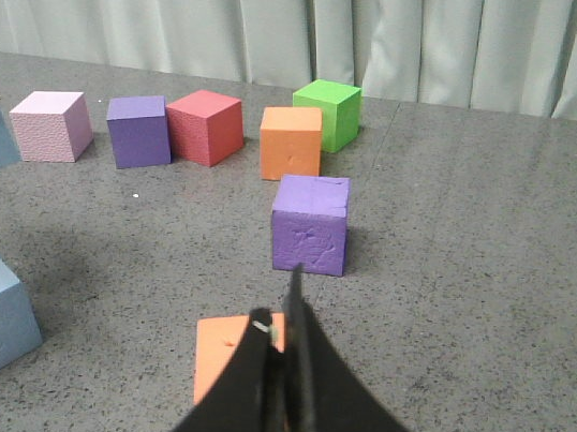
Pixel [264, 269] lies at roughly 0.442 metres from the camera.
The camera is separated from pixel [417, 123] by 0.686 metres.
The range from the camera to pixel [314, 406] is 0.076 metres.
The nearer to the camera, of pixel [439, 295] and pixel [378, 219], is pixel [439, 295].
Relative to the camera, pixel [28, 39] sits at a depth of 0.904 metres.
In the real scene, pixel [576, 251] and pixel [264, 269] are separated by 0.269 metres, point to point.
